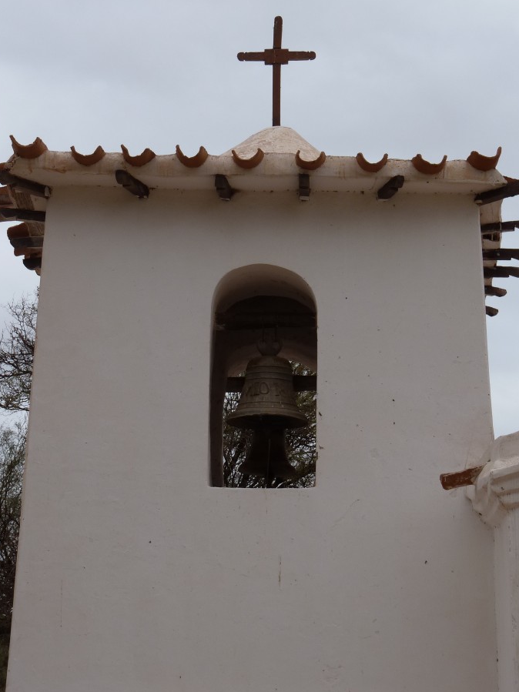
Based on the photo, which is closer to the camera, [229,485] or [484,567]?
[484,567]

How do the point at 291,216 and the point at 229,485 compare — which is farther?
the point at 229,485

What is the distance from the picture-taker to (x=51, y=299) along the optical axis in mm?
4785

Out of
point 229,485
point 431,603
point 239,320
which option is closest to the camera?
point 431,603

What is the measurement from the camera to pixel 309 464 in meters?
12.2

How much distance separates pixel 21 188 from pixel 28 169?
0.37 feet

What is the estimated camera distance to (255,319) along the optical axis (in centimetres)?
547

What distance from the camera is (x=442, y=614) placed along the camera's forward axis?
13.8ft

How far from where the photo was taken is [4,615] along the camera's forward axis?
1259 centimetres

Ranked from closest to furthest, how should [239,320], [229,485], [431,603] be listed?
1. [431,603]
2. [239,320]
3. [229,485]

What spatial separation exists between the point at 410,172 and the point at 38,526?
94.5 inches

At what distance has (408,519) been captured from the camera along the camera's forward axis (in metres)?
4.36

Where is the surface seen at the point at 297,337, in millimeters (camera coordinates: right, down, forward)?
(227, -51, 5817)

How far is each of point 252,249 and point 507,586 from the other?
2.00m

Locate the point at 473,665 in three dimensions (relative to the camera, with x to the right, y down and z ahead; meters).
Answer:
(0.90, 1.34, 4.13)

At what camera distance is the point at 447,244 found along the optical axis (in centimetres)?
482

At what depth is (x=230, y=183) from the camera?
4.83m

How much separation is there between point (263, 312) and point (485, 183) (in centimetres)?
145

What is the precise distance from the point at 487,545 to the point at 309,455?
849cm

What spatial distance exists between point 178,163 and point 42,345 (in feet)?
3.58

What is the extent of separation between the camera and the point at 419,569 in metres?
4.28

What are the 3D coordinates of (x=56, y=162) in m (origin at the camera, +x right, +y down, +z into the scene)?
(-0.98, -0.89, 4.72)

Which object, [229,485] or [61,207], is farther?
[229,485]
